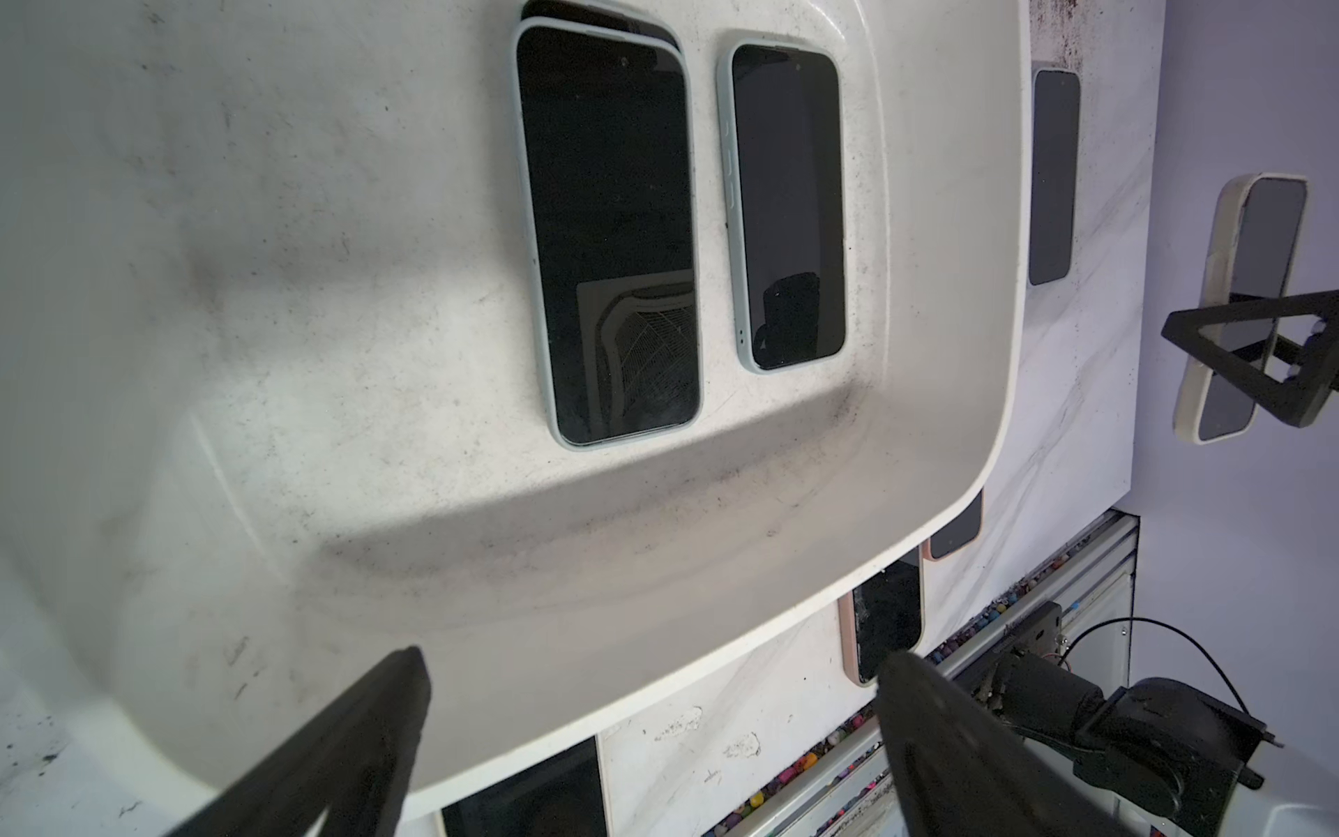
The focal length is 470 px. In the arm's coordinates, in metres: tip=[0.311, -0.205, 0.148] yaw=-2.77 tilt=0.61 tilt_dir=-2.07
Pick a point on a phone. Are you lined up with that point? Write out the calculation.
Phone: at (778, 97)
Going straight down, the gripper lands at: (521, 509)
Error right in the picture ~ 0.128 m
Error up in the picture ~ 0.186 m
Picture right, in the arm's axes = (cos(yaw), sin(yaw)) = (cos(-2.77), sin(-2.77)) = (-0.932, -0.363)
Picture up, in the arm's axes = (-sin(yaw), cos(yaw)) = (0.363, -0.932)
Move = error right * picture right + error up * picture up = 0.128 * (-0.932, -0.363) + 0.186 * (0.363, -0.932) = (-0.052, -0.220) m
Target = tip + move = (0.311, -0.205) + (-0.052, -0.220) = (0.259, -0.425) m
Distance to move = sqrt((-0.052)**2 + (-0.220)**2) = 0.226 m
Lined up (within 0.02 m)? 0.226 >= 0.02, so no
